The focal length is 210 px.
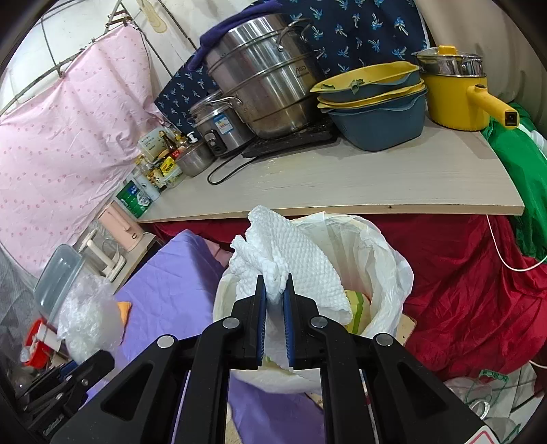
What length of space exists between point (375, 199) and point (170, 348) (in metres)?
0.284

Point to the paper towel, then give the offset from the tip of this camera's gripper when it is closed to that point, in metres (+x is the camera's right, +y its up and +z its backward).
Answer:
(294, 263), offset (0.011, 0.015, -0.002)

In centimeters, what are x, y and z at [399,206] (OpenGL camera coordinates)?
(16.2, 3.0, -24.2)

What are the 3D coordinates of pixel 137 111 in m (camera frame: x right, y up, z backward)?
(-0.830, 0.712, -0.927)

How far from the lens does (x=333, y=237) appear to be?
32.2 centimetres

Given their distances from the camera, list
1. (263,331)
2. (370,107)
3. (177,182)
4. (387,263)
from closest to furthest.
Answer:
1. (263,331)
2. (387,263)
3. (370,107)
4. (177,182)

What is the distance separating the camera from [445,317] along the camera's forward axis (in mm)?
433

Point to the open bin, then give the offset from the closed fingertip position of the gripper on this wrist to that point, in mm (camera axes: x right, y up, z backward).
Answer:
(386, 266), offset (115, -2, -68)

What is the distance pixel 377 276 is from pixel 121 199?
115.9cm

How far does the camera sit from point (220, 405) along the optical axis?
42 millimetres

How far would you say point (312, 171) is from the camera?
1.316 feet

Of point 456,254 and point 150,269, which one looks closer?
point 456,254

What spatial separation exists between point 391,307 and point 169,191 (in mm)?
1053

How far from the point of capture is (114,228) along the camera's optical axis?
2.590 ft

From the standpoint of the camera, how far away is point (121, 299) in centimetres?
50.2

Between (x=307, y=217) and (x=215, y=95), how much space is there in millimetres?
619

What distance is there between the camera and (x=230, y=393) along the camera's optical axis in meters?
0.205

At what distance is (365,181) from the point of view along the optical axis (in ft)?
1.004

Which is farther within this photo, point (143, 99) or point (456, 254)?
point (143, 99)
